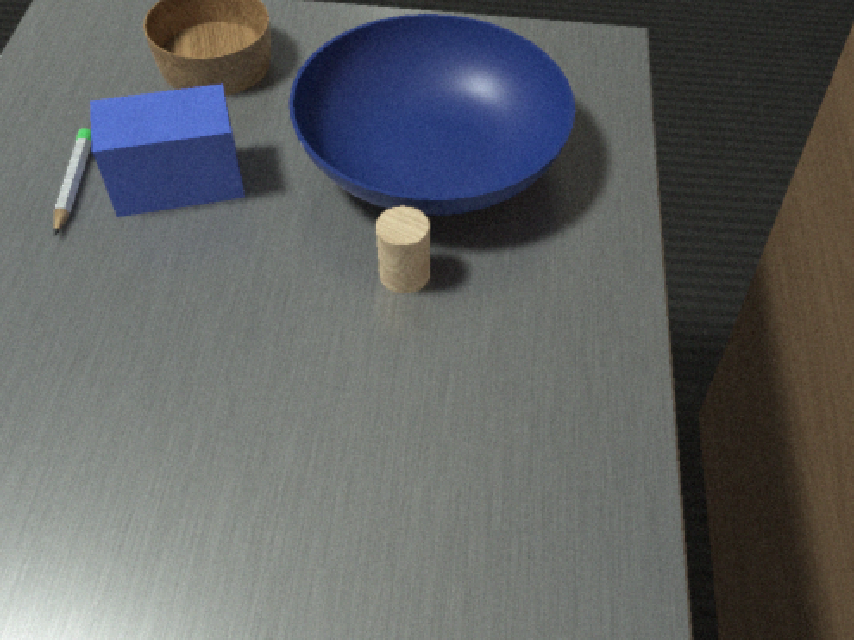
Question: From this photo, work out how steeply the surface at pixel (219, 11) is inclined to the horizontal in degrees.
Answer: 84

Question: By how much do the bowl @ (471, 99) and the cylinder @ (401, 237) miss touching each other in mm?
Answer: 3

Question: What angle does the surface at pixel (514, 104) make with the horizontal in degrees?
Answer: 37

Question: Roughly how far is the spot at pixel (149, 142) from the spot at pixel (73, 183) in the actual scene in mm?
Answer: 81

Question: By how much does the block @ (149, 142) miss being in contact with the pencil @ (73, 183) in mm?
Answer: 17

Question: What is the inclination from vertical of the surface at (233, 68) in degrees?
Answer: 4

